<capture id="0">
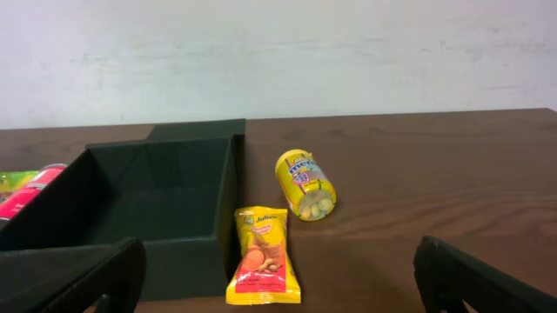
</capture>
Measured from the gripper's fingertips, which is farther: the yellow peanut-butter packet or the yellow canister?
the yellow canister

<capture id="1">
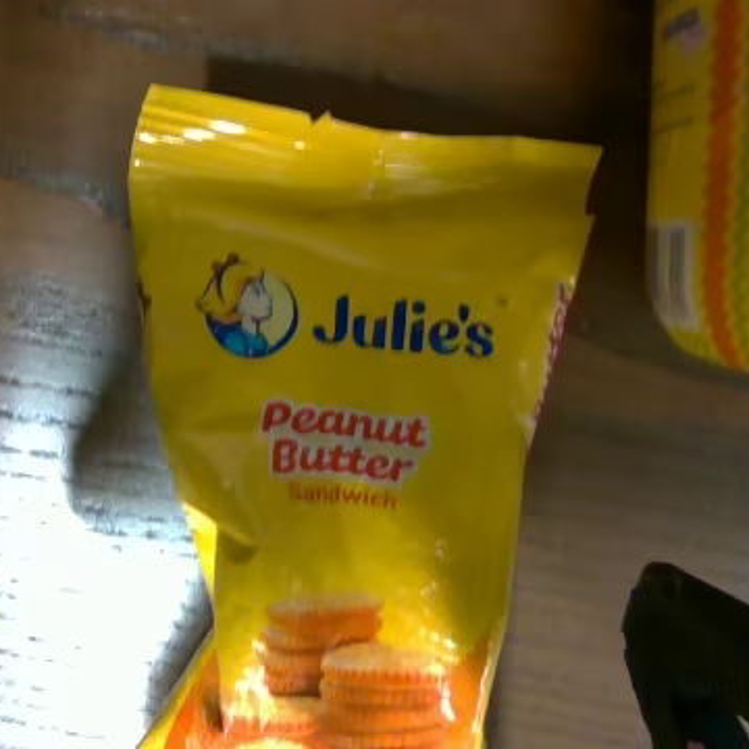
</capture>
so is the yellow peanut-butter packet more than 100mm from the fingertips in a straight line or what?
no

